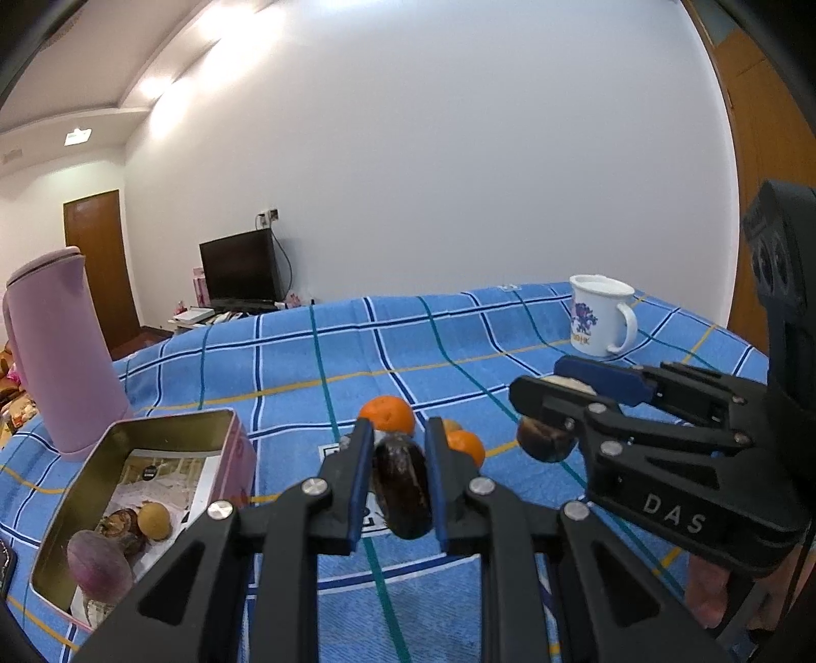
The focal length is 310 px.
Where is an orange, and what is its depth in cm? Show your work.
Location: (389, 413)
Edges: (361, 409), (414, 417)
Size in the image = √((414 - 361)² + (417 - 409)²) = 54 px
True size ≈ 4.3 cm
Distance from the camera = focal length × true size / size in the image = 310 × 4.3 / 54 = 24.7 cm
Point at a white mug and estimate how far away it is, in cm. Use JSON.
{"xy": [605, 321], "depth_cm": 34.4}
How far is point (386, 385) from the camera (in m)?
0.336
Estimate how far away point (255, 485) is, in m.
0.208
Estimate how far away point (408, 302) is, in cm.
43.8
